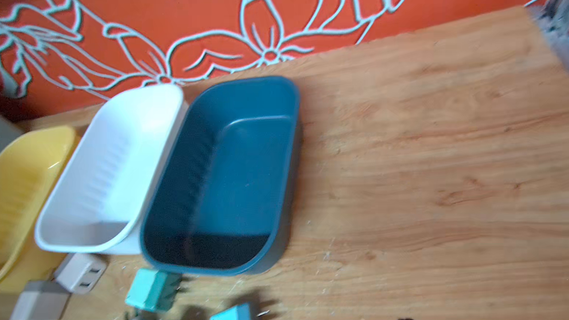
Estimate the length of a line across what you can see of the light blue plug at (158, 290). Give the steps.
Real size ≈ 5.1 cm
Edges: (132, 283), (175, 296)
Size in the image = √((175 − 132)² + (296 − 283)²) = 45 px
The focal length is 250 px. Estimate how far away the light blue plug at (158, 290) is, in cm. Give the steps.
Depth = focal length × real size ÷ size in the image = 250 × 5.1 ÷ 45 = 28.3 cm
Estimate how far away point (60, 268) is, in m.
0.328
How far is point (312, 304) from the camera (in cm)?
26.0
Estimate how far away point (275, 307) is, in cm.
26.8
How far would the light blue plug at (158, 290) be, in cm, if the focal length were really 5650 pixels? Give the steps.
Depth = focal length × real size ÷ size in the image = 5650 × 5.1 ÷ 45 = 640.3 cm
